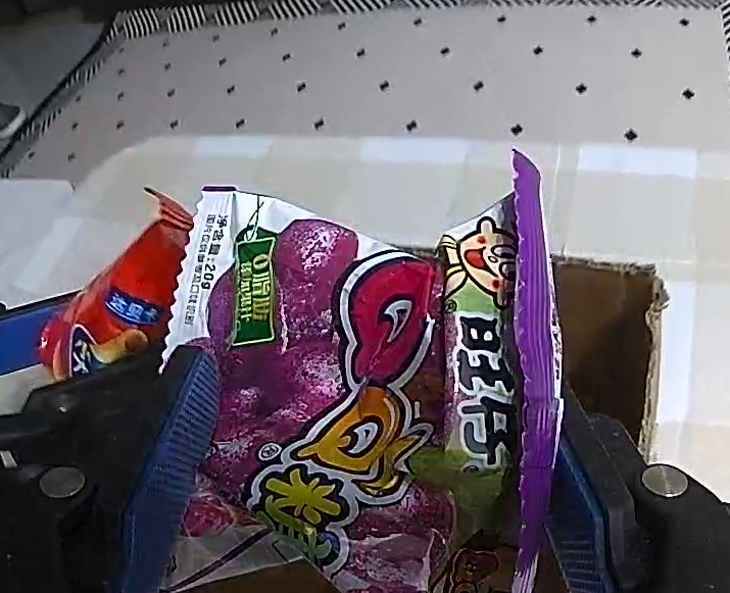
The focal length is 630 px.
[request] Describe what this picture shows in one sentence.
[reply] A gripper with blue-lined black jaws holds a purple and white candy packet with Chinese lettering and a cartoon face, with a red packet and an open cardboard box behind it.
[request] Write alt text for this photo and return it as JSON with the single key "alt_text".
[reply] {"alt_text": "Purple candy packet with Chinese writing held between the jaws of a gripper, near a red snack packet and a cardboard box"}
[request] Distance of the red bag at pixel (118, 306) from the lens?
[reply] about 19.3 centimeters
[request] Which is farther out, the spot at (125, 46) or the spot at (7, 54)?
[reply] the spot at (7, 54)
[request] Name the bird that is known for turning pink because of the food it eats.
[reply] The flamingo
